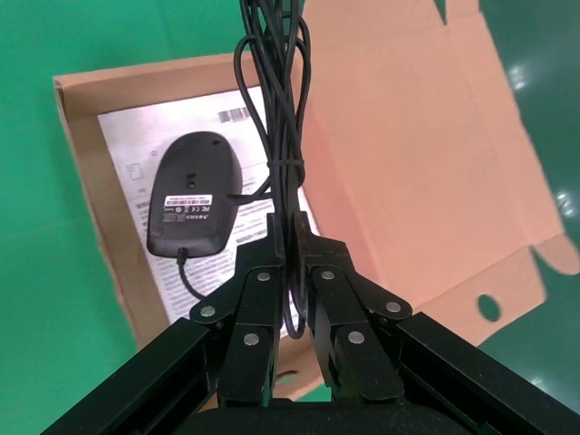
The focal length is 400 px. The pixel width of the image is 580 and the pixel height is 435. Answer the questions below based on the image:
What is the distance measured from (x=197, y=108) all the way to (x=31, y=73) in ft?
0.40

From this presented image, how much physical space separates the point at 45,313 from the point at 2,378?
44mm

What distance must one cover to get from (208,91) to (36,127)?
0.438 ft

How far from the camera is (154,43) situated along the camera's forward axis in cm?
32.4

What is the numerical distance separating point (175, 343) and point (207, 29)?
0.33 m

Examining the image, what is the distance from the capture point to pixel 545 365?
1.577 feet

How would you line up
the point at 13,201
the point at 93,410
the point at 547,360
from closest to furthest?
the point at 93,410 < the point at 13,201 < the point at 547,360

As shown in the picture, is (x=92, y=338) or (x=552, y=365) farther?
(x=552, y=365)

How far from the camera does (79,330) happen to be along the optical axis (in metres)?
0.25

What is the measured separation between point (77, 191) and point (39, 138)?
45mm

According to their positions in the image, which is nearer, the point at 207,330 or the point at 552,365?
the point at 207,330

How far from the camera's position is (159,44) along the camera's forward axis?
1.069 ft

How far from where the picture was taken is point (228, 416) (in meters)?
0.07

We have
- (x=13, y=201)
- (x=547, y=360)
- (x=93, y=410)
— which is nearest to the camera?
(x=93, y=410)

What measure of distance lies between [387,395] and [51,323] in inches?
9.80

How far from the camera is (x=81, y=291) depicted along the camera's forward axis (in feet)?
0.85

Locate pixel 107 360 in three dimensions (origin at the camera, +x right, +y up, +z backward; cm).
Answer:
(-12.4, -9.7, -25.9)

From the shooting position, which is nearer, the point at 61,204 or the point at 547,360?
the point at 61,204

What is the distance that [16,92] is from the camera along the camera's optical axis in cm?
26.5

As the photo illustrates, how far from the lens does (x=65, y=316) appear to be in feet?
0.83

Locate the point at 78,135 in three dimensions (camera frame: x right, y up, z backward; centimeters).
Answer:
(-15.4, 6.0, -27.6)

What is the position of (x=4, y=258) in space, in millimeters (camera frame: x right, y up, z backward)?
(-185, -27, -242)

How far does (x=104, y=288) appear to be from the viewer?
10.51 inches
